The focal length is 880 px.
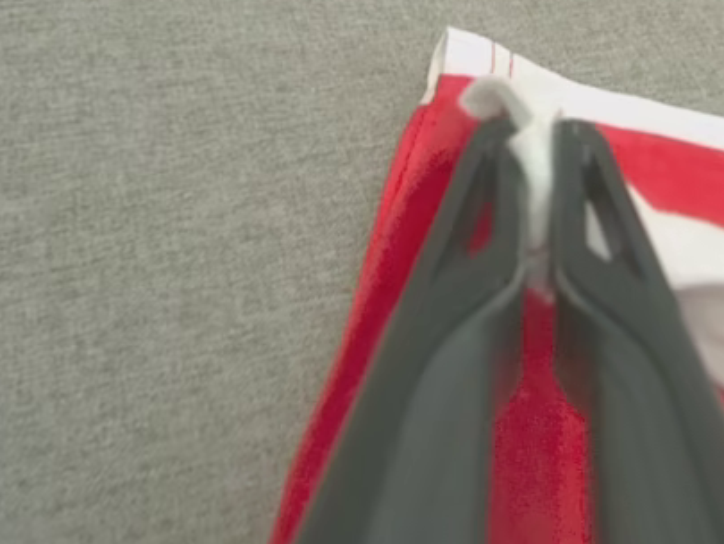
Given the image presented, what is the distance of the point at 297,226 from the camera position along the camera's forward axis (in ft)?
0.638

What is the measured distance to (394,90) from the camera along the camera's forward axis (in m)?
0.213

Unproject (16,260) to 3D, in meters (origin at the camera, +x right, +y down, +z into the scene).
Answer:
(-0.067, -0.003, 0.187)

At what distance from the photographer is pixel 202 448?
17.4 centimetres

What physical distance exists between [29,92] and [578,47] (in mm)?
135

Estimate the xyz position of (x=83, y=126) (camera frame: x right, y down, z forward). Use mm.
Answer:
(-61, -33, 202)

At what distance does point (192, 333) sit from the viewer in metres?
0.182

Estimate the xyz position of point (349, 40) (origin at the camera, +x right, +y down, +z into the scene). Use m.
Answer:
(-0.004, -0.059, 0.220)

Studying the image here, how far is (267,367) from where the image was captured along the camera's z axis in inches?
7.11

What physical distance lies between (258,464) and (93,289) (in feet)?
0.157

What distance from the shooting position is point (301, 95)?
0.691ft

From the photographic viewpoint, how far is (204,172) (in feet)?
0.651

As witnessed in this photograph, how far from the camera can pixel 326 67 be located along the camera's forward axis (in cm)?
21.5

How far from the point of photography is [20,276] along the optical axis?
0.608 feet
